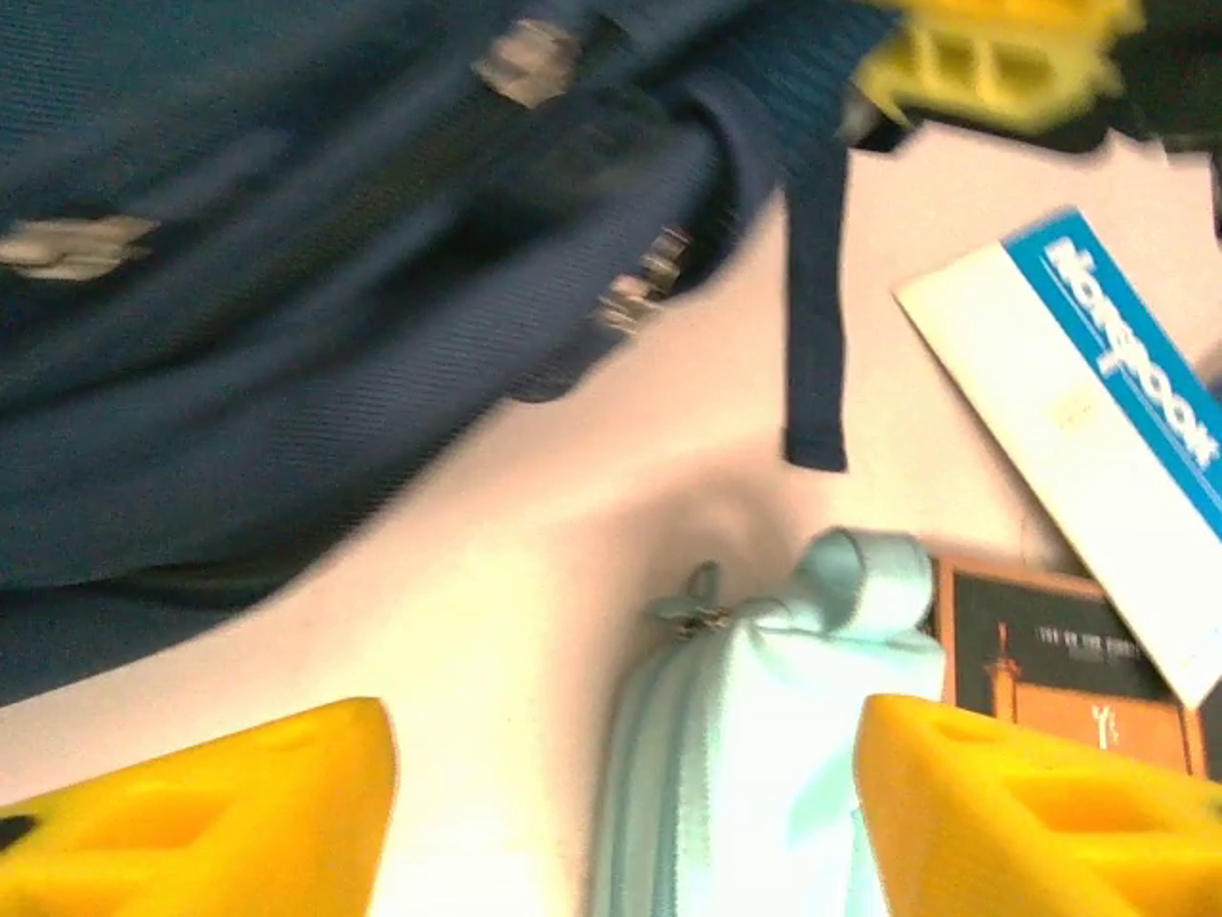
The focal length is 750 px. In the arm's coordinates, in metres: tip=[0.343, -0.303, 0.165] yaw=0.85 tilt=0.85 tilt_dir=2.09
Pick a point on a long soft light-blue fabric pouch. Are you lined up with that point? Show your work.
Long soft light-blue fabric pouch: pixel (732, 812)
Going straight down, the gripper lands at: (462, 719)
Error right in the picture ≈ 0.062 m
Error up in the picture ≈ -0.022 m
Picture right, in the arm's axes = (cos(yaw), sin(yaw)) = (cos(0.85), sin(0.85)) = (0.660, 0.751)
Picture up, in the arm's axes = (-sin(yaw), cos(yaw)) = (-0.751, 0.660)
Move = error right × picture right + error up × picture up = 0.062 × (0.660, 0.751) + (-0.022) × (-0.751, 0.660) = (0.057, 0.032) m
Target = tip + move = (0.343, -0.303) + (0.057, 0.032) = (0.400, -0.271) m
Length of the move = √(0.057² + 0.032²) = 0.065 m
Lined up (within 0.02 m)? 0.065 ≥ 0.02, so no
